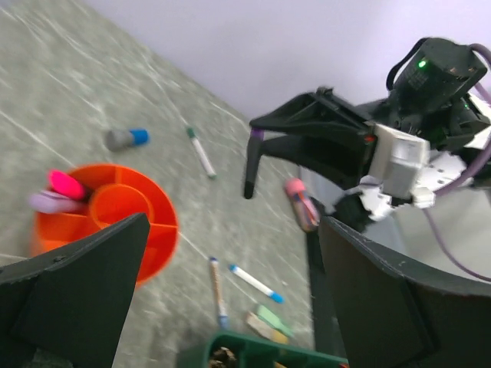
> If the arm must stay on the far side of the purple pen at pixel (47, 202) from the marker at pixel (234, 267), which side of the purple pen at pixel (47, 202) should it be on, right or left?
left
> If a person has spotted the marker at pixel (234, 267), is looking leftward in the picture the right advice for finding the purple pen at pixel (47, 202)?
yes
